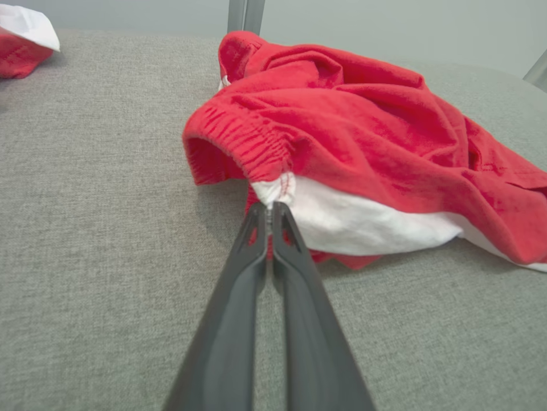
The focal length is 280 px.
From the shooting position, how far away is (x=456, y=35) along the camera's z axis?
29.81 inches

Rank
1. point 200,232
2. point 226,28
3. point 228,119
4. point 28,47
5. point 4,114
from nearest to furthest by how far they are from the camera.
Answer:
1. point 228,119
2. point 200,232
3. point 4,114
4. point 28,47
5. point 226,28

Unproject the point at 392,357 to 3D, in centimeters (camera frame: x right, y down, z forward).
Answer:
(5.5, 7.0, 13.1)

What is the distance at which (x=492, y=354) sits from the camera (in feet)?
0.47

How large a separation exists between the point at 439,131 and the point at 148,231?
17.2cm

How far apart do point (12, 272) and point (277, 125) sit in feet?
0.43

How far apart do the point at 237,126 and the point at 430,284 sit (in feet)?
0.44

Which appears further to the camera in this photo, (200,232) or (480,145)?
(480,145)

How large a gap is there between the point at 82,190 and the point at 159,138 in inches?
2.27

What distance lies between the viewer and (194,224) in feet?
0.48

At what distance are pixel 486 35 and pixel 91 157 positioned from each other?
1.06 metres

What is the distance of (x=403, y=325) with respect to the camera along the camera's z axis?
14.1 cm

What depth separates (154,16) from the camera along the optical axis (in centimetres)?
53.3

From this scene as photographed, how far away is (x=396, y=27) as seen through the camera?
2.281 ft

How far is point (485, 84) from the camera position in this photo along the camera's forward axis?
0.41m

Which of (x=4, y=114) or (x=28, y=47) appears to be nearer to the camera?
(x=4, y=114)

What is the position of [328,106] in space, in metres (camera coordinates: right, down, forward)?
(0.027, -0.049, 0.136)

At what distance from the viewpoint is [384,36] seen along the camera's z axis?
703 millimetres

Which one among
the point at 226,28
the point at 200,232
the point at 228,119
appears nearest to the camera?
the point at 228,119

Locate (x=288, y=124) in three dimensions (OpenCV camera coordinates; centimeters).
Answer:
(0.6, -3.3, 11.2)

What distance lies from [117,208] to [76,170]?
38mm

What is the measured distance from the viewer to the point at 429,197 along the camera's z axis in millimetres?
141

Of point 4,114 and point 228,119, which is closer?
point 228,119
